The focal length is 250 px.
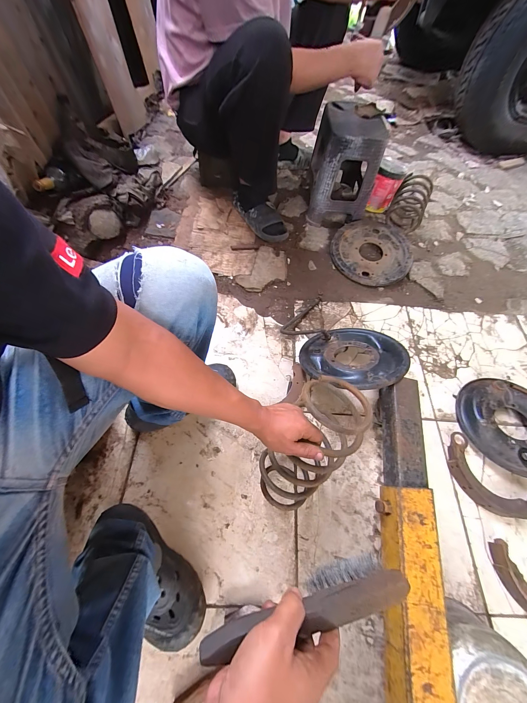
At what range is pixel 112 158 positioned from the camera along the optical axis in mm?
931

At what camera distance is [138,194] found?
898 millimetres

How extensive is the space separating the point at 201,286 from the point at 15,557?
1.111ft

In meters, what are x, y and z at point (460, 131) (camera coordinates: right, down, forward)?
(1.046, -1.166, 1.335)

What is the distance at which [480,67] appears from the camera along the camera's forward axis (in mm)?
1085

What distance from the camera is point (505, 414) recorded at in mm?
714

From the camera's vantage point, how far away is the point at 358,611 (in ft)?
0.88

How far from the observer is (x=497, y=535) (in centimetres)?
58.3

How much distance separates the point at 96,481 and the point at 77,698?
17.15 inches

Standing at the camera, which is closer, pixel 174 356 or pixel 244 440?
pixel 174 356

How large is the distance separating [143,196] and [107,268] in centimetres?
80.4

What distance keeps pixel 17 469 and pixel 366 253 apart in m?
1.10

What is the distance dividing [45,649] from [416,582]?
1.622ft

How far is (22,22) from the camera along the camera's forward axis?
69.7cm

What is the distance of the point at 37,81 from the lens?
0.76m

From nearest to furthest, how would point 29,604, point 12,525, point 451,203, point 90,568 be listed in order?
point 29,604, point 12,525, point 90,568, point 451,203

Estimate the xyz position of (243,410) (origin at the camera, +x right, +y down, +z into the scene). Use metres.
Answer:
(-0.030, 0.088, 0.371)

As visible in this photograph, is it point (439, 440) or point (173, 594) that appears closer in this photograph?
point (173, 594)

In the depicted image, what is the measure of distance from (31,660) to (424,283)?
116.3 cm

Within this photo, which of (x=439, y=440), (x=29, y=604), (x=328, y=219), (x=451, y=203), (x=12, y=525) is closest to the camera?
(x=29, y=604)

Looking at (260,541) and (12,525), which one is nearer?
(12,525)

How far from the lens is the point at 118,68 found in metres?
1.01

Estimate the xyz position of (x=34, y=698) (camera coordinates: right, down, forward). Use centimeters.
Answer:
(-18.3, 27.7, 20.1)
